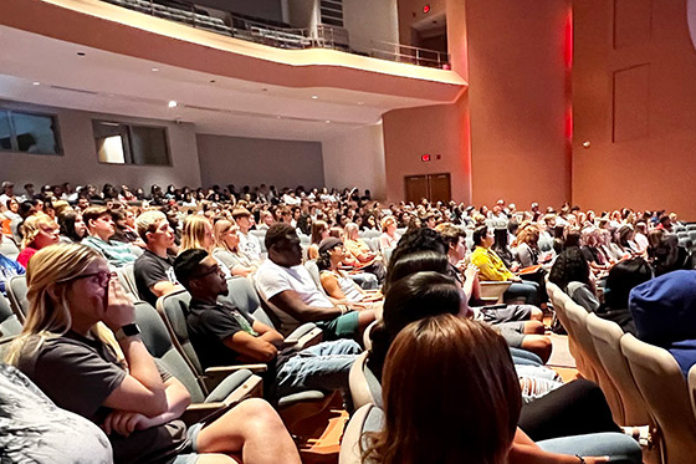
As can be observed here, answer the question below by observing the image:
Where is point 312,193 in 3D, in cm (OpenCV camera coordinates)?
(-92, -103, 1911)

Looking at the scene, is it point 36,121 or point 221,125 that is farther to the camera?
point 221,125

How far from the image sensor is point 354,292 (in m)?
4.68

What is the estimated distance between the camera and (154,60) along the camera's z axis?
40.8ft

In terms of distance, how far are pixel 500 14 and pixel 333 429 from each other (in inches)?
590

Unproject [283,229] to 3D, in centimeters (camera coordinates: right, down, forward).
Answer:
(-36, 1, 381)

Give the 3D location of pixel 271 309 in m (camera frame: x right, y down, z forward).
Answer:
(-0.44, 0.49, 3.76)

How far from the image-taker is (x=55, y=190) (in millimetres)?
13930

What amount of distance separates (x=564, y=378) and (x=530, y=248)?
3.56 meters

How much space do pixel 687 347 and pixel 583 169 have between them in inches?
552

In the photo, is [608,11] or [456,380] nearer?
[456,380]

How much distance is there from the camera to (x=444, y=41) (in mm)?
18260

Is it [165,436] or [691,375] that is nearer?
[691,375]

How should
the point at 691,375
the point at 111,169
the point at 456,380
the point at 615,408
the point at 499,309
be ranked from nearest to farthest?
the point at 456,380 → the point at 691,375 → the point at 615,408 → the point at 499,309 → the point at 111,169

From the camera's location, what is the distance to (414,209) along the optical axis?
1336 centimetres

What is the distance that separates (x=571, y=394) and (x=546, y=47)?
15477 mm

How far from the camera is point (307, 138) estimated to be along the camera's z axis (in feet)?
70.4

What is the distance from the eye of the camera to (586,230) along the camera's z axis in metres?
7.77

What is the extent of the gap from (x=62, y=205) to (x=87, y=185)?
33.4 ft

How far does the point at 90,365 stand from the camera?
1.71m

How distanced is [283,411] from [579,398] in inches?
47.6

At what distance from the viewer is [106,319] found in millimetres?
1876

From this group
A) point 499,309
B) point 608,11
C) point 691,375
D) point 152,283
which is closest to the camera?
point 691,375
